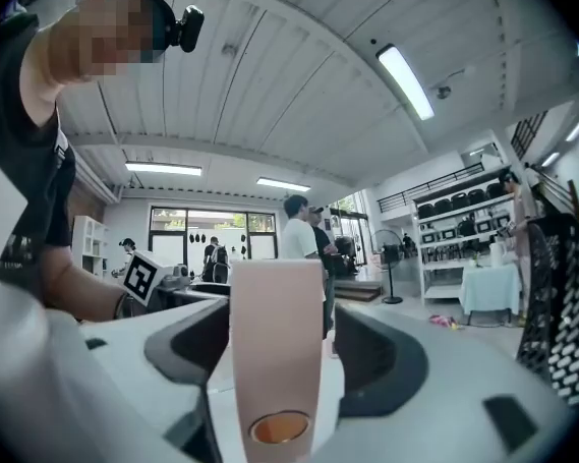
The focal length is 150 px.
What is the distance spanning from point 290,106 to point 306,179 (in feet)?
6.193

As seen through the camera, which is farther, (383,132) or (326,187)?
(326,187)

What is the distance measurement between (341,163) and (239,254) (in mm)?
3361

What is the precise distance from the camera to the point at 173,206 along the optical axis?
3.275 metres

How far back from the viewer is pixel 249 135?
6.559ft

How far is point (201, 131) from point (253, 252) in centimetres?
316.3

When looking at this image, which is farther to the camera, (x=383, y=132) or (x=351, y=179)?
(x=351, y=179)

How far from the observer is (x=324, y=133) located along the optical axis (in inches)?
83.18

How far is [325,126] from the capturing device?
196.0 cm

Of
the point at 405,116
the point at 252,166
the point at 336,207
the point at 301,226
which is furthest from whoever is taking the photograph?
the point at 336,207

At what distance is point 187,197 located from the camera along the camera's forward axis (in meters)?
3.261

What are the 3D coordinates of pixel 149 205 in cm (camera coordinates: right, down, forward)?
(-341.2, -64.3, 288.6)

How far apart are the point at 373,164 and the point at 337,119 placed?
1.682 metres

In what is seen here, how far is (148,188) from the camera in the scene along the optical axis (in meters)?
2.747

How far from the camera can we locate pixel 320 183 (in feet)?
12.223

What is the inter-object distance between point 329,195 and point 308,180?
117.9 cm

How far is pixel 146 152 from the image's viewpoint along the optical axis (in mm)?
1729

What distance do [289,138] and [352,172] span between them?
190.3 cm

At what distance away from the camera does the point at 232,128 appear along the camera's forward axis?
70.96 inches

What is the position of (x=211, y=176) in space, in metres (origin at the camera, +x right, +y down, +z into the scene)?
(-1.627, -1.151, 2.873)

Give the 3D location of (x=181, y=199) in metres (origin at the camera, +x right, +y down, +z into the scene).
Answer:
(-2.631, -0.773, 3.227)

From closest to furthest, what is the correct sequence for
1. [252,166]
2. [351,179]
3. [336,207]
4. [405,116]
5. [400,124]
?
1. [405,116]
2. [400,124]
3. [252,166]
4. [351,179]
5. [336,207]

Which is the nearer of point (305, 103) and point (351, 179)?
point (305, 103)
